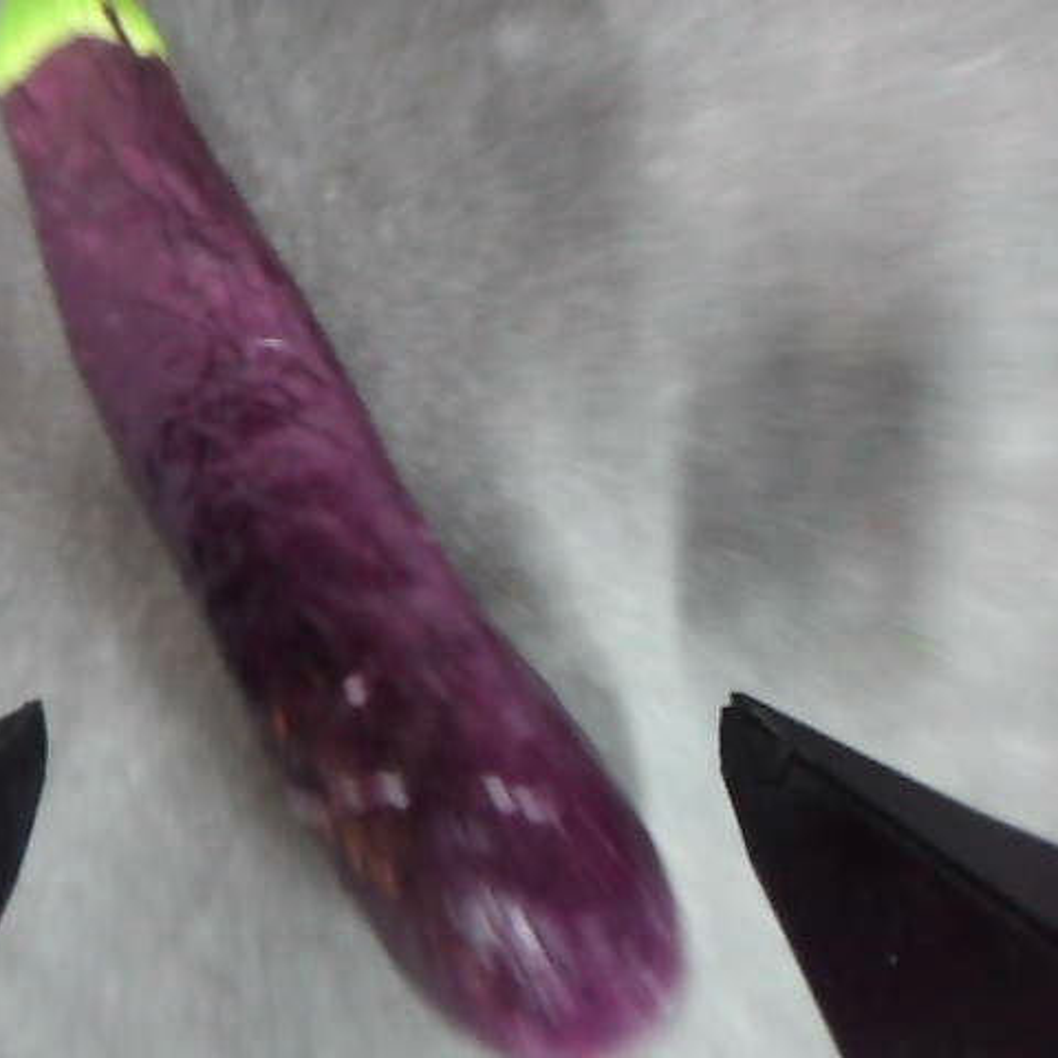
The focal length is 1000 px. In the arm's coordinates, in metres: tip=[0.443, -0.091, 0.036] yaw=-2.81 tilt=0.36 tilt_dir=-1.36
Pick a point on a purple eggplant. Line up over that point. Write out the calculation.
Purple eggplant: at (325, 549)
Spot straight below the gripper: (386, 732)
Offset right in the image ≈ -0.007 m
Offset up in the image ≈ 0.025 m
Image right, in the arm's axes = (cos(yaw), sin(yaw)) = (cos(-2.81), sin(-2.81)) = (-0.946, -0.326)
Image up, in the arm's axes = (-sin(yaw), cos(yaw)) = (0.326, -0.946)
Move = offset right × image right + offset up × image up = -0.007 × (-0.946, -0.326) + 0.025 × (0.326, -0.946) = (0.015, -0.021) m
Goal = tip + move = (0.443, -0.091) + (0.015, -0.021) = (0.458, -0.112) m
Distance to move = √(0.015² + (-0.021)²) = 0.026 m
Lined up already (within 0.02 m)? 0.026 ≥ 0.02, so no
